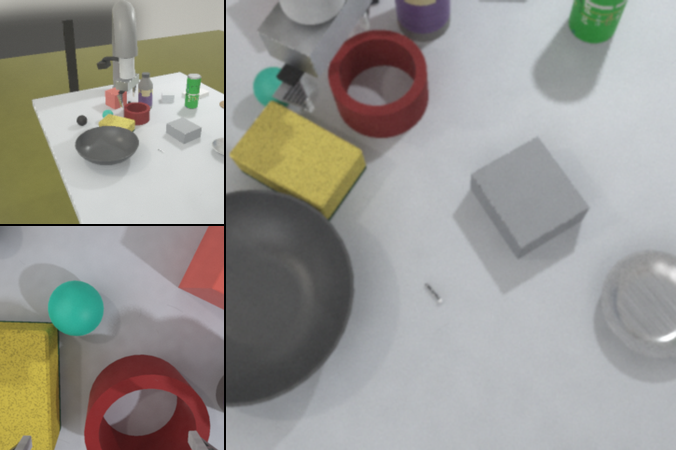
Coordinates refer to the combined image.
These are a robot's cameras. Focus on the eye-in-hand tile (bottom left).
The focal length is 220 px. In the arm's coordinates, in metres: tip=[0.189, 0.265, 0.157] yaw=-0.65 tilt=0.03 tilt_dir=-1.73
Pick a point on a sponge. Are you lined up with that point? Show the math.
Sponge: pixel (6, 386)
Going straight down, the gripper lands at: (109, 382)
Error right in the image ≈ -0.076 m
Error up in the image ≈ 0.018 m
Image right, in the arm's axes = (cos(yaw), sin(yaw)) = (cos(-0.65), sin(-0.65)) = (0.796, -0.605)
Image up, in the arm's axes = (-sin(yaw), cos(yaw)) = (0.605, 0.796)
Move = error right · image right + error up · image up = -0.076 · (0.796, -0.605) + 0.018 · (0.605, 0.796) = (-0.050, 0.060) m
New position = tip + move = (0.189, 0.265) + (-0.050, 0.060) = (0.139, 0.325) m
Distance to move = √((-0.050)² + 0.060²) = 0.078 m
Lined up (within 0.02 m)? 0.078 ≥ 0.02, so no
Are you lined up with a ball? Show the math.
Ball: pixel (75, 308)
Going straight down, the gripper lands at: (109, 382)
Error right in the image ≈ -0.022 m
Error up in the image ≈ 0.075 m
Image right, in the arm's axes = (cos(yaw), sin(yaw)) = (cos(-0.65), sin(-0.65)) = (0.796, -0.605)
Image up, in the arm's axes = (-sin(yaw), cos(yaw)) = (0.605, 0.796)
Move = error right · image right + error up · image up = -0.022 · (0.796, -0.605) + 0.075 · (0.605, 0.796) = (0.028, 0.073) m
New position = tip + move = (0.189, 0.265) + (0.028, 0.073) = (0.217, 0.338) m
Distance to move = √(0.028² + 0.073²) = 0.078 m
Lined up (within 0.02 m)? 0.078 ≥ 0.02, so no
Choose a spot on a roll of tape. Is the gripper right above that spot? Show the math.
Roll of tape: pixel (156, 441)
Going straight down, the gripper lands at: (109, 382)
Error right in the image ≈ 0.045 m
Error up in the image ≈ -0.056 m
Image right, in the arm's axes = (cos(yaw), sin(yaw)) = (cos(-0.65), sin(-0.65)) = (0.796, -0.605)
Image up, in the arm's axes = (-sin(yaw), cos(yaw)) = (0.605, 0.796)
Move = error right · image right + error up · image up = 0.045 · (0.796, -0.605) + (-0.056) · (0.605, 0.796) = (0.002, -0.072) m
New position = tip + move = (0.189, 0.265) + (0.002, -0.072) = (0.191, 0.193) m
Distance to move = √(0.002² + (-0.072)²) = 0.072 m
Lined up (within 0.02 m)? 0.072 ≥ 0.02, so no
